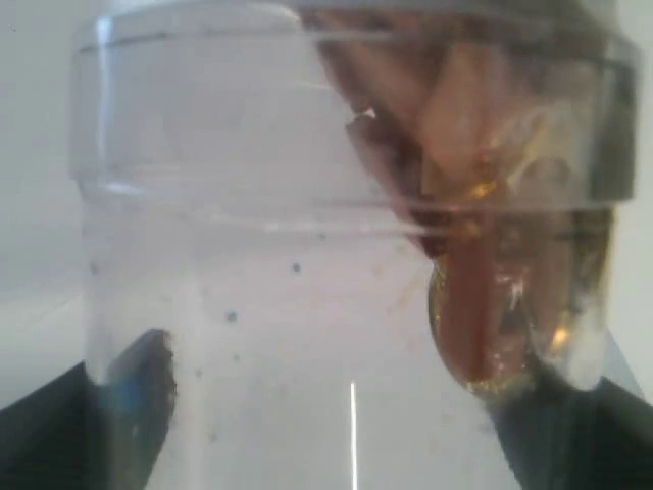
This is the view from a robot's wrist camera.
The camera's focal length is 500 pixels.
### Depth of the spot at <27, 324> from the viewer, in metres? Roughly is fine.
I'd estimate 0.38 m.

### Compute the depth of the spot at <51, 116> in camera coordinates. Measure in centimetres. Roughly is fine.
39 cm.

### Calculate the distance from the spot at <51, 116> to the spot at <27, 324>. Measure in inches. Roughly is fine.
roughly 6 in

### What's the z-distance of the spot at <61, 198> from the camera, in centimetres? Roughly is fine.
Close to 39 cm.

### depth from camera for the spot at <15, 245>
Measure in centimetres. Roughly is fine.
Its depth is about 39 cm.

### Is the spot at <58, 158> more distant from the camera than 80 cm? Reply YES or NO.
NO

